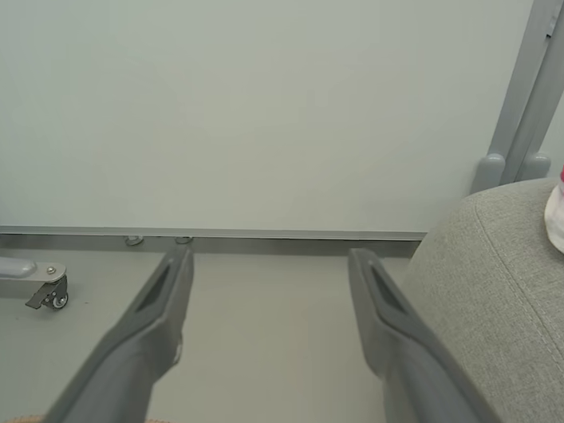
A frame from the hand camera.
Of the spot at pixel [70, 399] and the spot at pixel [52, 390], the more distant from the viewpoint is the spot at pixel [52, 390].
The range from the camera to the spot at pixel [451, 125] is 61.5 cm.
Measured from the camera, the spot at pixel [529, 215] is 33.3 cm away.
The spot at pixel [227, 287] sits 72.9 cm from the camera.
Measured point to point, the spot at pixel [227, 287] and the spot at pixel [314, 334] are 18.8 cm apart.
